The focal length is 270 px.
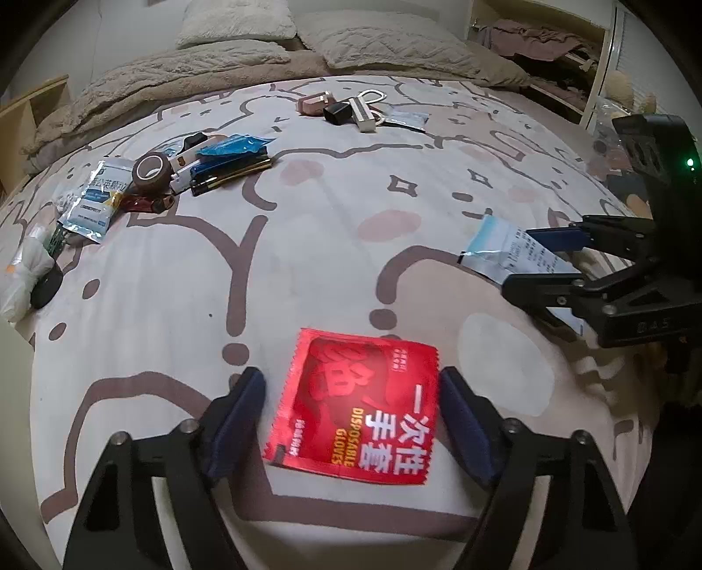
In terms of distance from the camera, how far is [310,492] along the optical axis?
84mm

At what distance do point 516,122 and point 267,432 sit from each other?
2.417 feet

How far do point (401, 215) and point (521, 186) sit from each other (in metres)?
0.18

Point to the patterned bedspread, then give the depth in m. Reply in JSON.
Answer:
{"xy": [307, 272], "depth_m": 0.148}

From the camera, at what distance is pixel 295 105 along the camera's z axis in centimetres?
35.1

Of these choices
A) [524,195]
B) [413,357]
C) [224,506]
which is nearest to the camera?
[224,506]

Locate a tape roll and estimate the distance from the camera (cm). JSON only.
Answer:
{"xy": [152, 172], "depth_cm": 18.8}

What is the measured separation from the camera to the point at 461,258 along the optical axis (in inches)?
6.12

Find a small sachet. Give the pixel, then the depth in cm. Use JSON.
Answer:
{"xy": [405, 119], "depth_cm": 31.6}

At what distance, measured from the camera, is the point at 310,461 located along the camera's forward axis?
90 mm

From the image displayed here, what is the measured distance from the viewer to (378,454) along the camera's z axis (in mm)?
92

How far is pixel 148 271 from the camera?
0.14 metres

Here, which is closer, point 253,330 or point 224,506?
point 224,506

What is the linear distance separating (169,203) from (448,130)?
1.243 feet

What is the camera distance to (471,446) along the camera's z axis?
74 millimetres

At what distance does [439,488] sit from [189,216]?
0.778 feet

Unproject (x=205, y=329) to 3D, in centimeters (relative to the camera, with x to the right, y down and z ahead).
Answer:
(-7.2, 1.4, 12.3)

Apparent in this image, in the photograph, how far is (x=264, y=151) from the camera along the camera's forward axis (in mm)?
218

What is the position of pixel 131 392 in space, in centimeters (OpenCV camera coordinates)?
(-10.8, 4.5, 9.6)

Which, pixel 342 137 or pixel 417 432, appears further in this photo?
pixel 342 137

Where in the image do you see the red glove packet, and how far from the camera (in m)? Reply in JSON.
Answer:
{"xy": [355, 406], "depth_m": 0.104}
